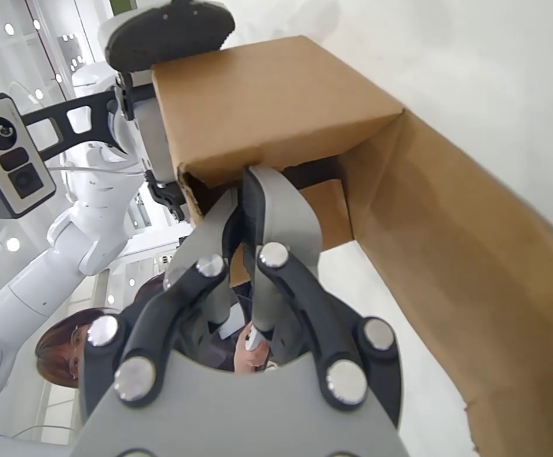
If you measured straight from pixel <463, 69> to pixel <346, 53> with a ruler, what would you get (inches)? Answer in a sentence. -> The actual distance between pixel <463, 69> and pixel <346, 53> is close to 2.1 in.
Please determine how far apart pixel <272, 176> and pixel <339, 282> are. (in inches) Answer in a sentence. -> In the real scene, pixel <272, 176> and pixel <339, 282> are separated by 5.1 in, point to point.
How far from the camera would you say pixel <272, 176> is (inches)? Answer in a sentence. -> The photo places pixel <272, 176> at a depth of 3.9 in.
